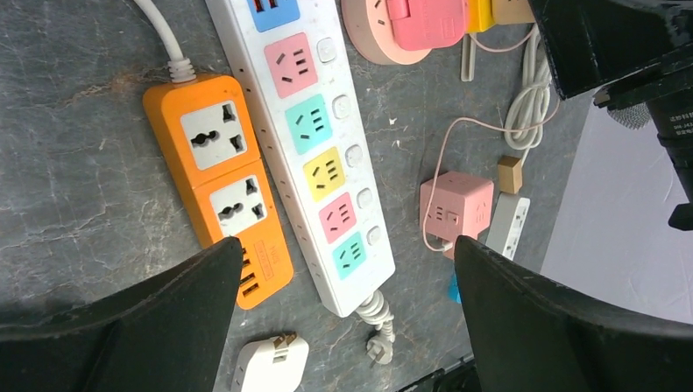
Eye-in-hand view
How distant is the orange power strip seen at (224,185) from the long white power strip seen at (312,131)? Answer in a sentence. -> As the crow flies, the long white power strip seen at (312,131) to the orange power strip seen at (224,185) is 7.3 centimetres.
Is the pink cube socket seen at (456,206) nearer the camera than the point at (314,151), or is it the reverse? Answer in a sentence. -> Of the two, the pink cube socket seen at (456,206) and the point at (314,151), the one nearest the camera is the point at (314,151).
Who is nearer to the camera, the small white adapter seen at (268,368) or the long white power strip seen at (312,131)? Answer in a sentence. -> Between the small white adapter seen at (268,368) and the long white power strip seen at (312,131), the lens is nearest to the long white power strip.
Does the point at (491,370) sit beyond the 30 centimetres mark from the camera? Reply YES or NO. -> NO.
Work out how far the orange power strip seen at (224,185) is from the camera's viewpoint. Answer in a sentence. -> The depth of the orange power strip seen at (224,185) is 23.6 centimetres.
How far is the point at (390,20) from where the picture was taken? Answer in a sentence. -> Measured from the camera, the point at (390,20) is 29.4 centimetres away.
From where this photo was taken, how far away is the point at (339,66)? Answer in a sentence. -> The distance between the lens and the point at (339,66) is 27.2 centimetres.
